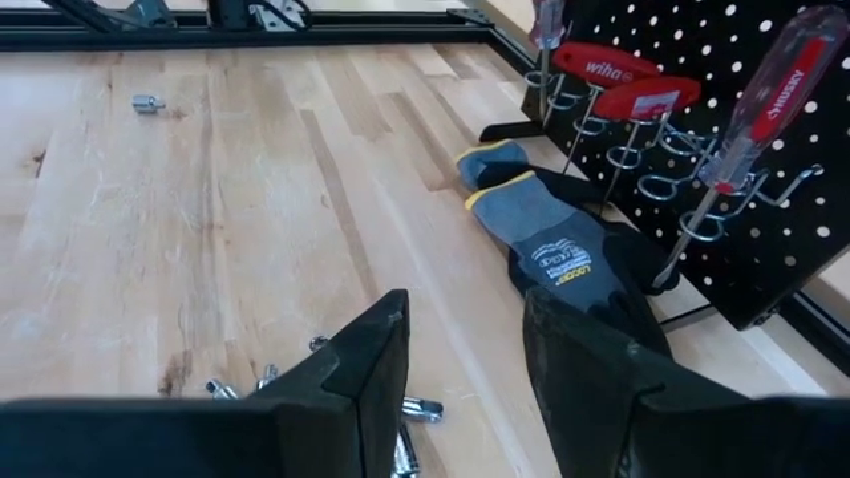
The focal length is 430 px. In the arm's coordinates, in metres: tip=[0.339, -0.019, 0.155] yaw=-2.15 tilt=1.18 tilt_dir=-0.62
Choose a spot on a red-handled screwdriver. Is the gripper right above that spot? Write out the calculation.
Red-handled screwdriver: pixel (778, 80)
Going straight down, the gripper lands: below the image
Error right in the image: about 0.153 m
Error up in the image: about 0.129 m
Image right, in the arm's axes = (cos(yaw), sin(yaw)) = (cos(-2.15), sin(-2.15)) = (-0.547, -0.837)
Image up, in the arm's axes = (-sin(yaw), cos(yaw)) = (0.837, -0.547)
Move = error right * image right + error up * image up = 0.153 * (-0.547, -0.837) + 0.129 * (0.837, -0.547) = (0.024, -0.199) m
Goal = tip + move = (0.339, -0.019) + (0.024, -0.199) = (0.363, -0.218) m
Length of the move = sqrt(0.024^2 + (-0.199)^2) = 0.200 m
Lined up (within 0.02 m)? 0.200 >= 0.02, so no
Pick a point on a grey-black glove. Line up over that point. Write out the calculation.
Grey-black glove: pixel (565, 259)
Going straight down, the gripper lands: below the image
Error right in the image: about 0.111 m
Error up in the image: about 0.161 m
Image right, in the arm's axes = (cos(yaw), sin(yaw)) = (cos(-2.15), sin(-2.15)) = (-0.547, -0.837)
Image up, in the arm's axes = (-sin(yaw), cos(yaw)) = (0.837, -0.547)
Move = error right * image right + error up * image up = 0.111 * (-0.547, -0.837) + 0.161 * (0.837, -0.547) = (0.074, -0.181) m
Goal = tip + move = (0.339, -0.019) + (0.074, -0.181) = (0.413, -0.200) m
Length of the move = sqrt(0.074^2 + (-0.181)^2) = 0.196 m
Lined up before the move (within 0.02 m)? 0.196 >= 0.02, so no
